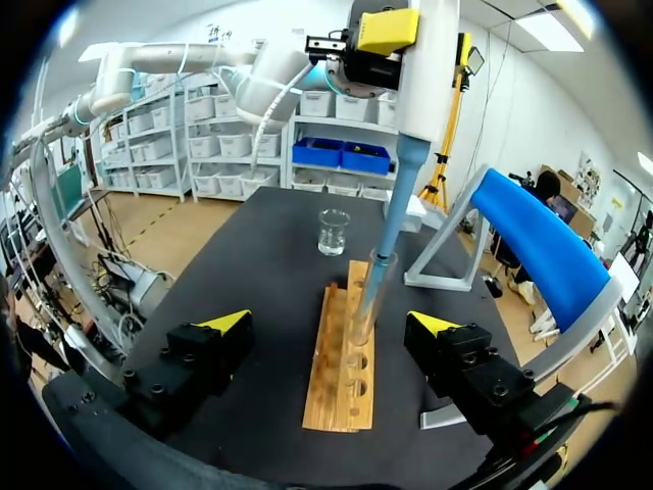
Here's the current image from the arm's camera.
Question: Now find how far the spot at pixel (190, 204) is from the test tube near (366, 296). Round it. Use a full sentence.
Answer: Going straight from the test tube near (366, 296) to the spot at pixel (190, 204) covers 2.61 meters.

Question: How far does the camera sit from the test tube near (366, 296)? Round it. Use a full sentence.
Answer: The test tube near (366, 296) has a depth from the camera of 0.17 meters.

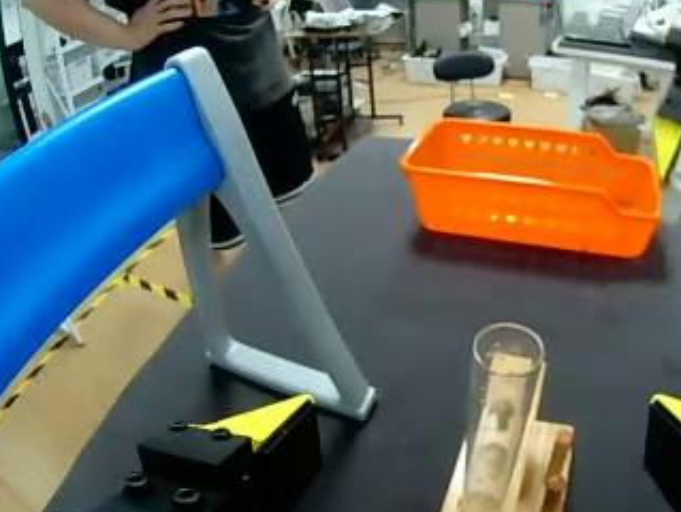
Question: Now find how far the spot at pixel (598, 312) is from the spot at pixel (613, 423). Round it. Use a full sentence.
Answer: Going straight from the spot at pixel (613, 423) to the spot at pixel (598, 312) covers 0.13 meters.

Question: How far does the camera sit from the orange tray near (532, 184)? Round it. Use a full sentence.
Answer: The orange tray near (532, 184) has a depth from the camera of 0.42 meters.

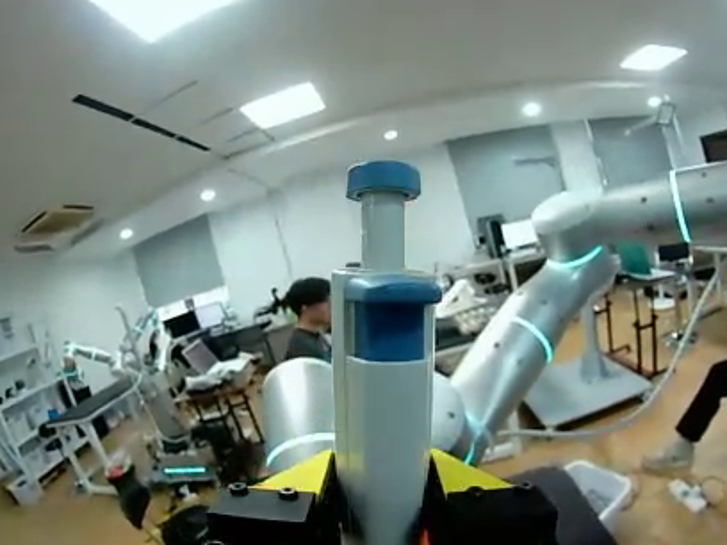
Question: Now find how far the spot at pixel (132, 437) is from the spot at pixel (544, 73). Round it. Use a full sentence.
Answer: Going straight from the spot at pixel (544, 73) to the spot at pixel (132, 437) covers 5.90 meters.

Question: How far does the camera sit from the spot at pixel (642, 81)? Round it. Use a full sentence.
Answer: The spot at pixel (642, 81) has a depth from the camera of 3.27 meters.

